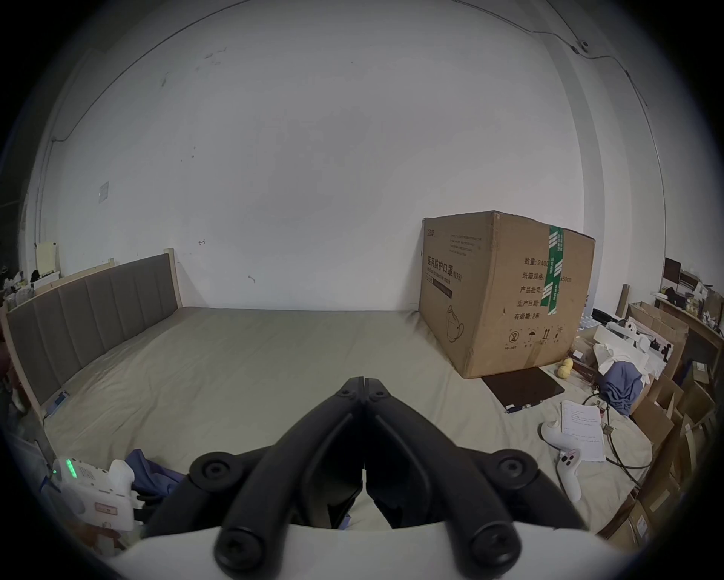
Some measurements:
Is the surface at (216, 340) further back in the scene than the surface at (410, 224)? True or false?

false

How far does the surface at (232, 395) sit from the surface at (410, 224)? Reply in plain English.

Going straight from the surface at (410, 224) to the surface at (232, 395) covers 41.0 in.

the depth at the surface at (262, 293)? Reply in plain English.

The camera is separated from the surface at (262, 293) by 44.0 in.

